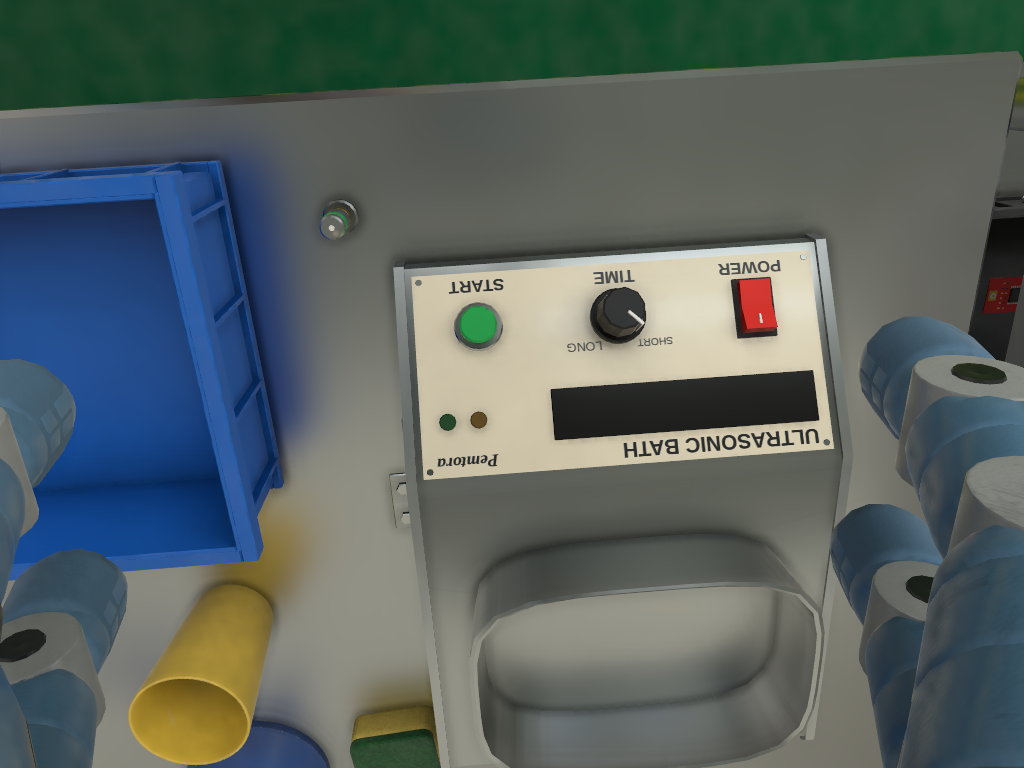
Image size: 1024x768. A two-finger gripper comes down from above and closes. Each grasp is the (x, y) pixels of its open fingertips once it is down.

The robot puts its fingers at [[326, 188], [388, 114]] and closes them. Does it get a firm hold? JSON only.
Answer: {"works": false, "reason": "finger_hits_object"}

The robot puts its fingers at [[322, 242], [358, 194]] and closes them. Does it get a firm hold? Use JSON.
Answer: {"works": true}

